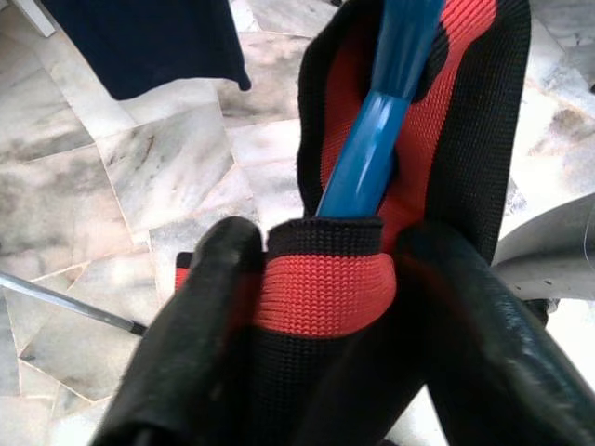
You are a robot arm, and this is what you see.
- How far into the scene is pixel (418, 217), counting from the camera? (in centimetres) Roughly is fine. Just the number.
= 9
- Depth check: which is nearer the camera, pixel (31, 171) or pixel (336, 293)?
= pixel (336, 293)
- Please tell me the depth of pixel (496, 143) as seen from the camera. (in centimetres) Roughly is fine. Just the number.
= 9
